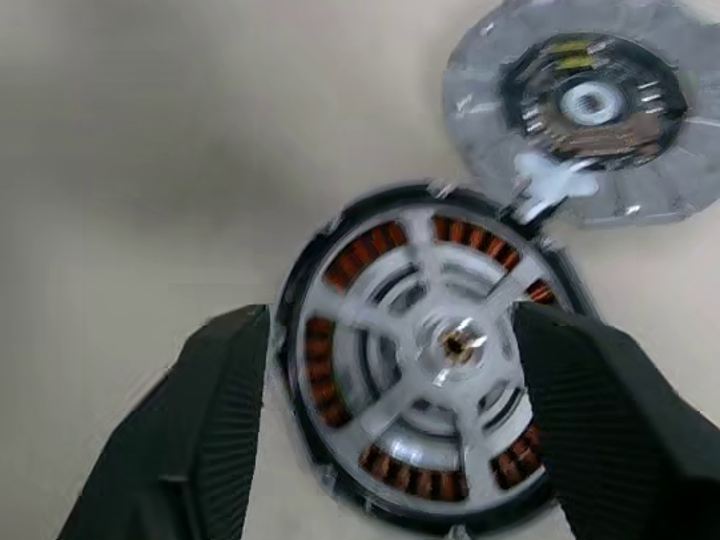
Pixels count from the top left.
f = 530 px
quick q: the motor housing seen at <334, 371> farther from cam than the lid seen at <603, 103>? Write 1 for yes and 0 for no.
0
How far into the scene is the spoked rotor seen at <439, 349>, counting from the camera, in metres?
About 0.145 metres
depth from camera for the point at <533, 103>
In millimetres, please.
About 165 millimetres
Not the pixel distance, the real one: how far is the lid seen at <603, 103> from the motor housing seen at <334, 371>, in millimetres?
About 119 millimetres
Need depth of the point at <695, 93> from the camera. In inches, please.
About 6.5 inches
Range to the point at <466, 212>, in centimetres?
About 15.8 centimetres
